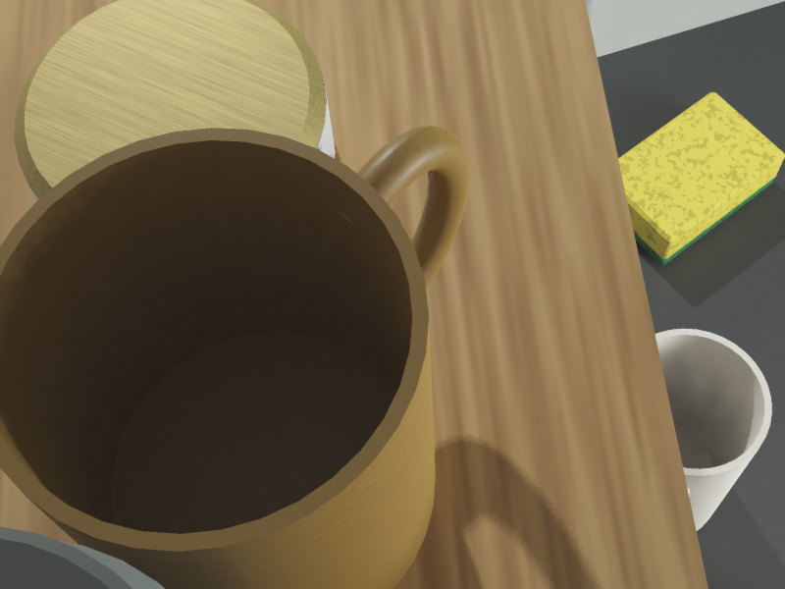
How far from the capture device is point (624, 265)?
32.8 cm

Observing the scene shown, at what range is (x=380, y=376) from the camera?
0.31 meters

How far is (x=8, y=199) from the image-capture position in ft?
1.14

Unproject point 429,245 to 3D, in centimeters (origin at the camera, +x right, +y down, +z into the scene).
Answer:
(0.9, -1.2, 29.4)

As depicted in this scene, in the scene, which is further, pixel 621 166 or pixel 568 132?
pixel 621 166

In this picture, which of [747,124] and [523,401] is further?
[747,124]

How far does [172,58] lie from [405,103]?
7.2 centimetres

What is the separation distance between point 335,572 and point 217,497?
6.7 cm

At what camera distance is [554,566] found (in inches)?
11.49

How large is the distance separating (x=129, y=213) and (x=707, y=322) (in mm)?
468

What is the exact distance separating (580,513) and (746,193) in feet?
1.38

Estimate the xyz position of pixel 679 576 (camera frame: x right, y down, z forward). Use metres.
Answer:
(0.070, 0.069, 0.289)

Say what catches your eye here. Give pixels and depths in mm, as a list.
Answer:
- mug [231, 357]: 317 mm

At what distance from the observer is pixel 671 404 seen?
0.60 meters

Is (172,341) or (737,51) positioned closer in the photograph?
(172,341)

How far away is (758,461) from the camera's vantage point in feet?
2.03

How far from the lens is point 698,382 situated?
0.57 m

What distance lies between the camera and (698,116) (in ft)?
2.24
